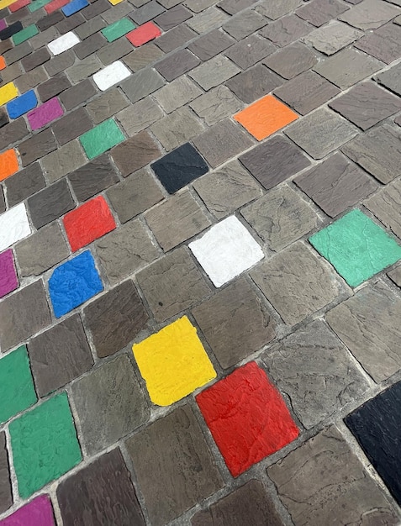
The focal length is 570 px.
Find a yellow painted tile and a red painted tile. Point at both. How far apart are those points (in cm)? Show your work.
Yellow painted tile: pixel (173, 362), depth ~ 61.2 cm
Red painted tile: pixel (246, 418), depth ~ 56.2 cm
Gap in the image plane ~ 8.8 cm
Depth gap = 61.2 - 56.2 = 5.0 cm
Straight-line distance = sqrt(gap in the image plane**2 + depth gap**2) = sqrt(8.8**2 + 5.0**2) = 10.1 cm
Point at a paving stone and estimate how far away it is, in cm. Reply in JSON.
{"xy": [341, 478], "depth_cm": 51.2}
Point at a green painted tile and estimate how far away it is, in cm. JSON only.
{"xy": [44, 444], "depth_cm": 60.6}
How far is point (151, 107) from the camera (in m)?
0.87
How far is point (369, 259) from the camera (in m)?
0.61
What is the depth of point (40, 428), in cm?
61.7
